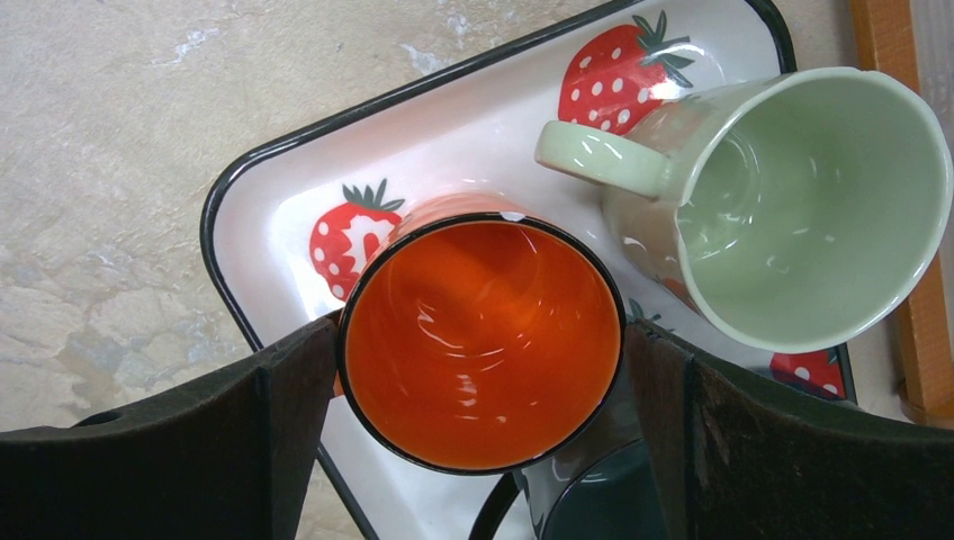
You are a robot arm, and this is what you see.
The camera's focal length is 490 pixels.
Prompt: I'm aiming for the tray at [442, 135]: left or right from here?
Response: left

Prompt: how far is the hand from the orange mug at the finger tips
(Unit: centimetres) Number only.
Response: 6.0

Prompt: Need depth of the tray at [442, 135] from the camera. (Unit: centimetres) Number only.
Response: 21.3

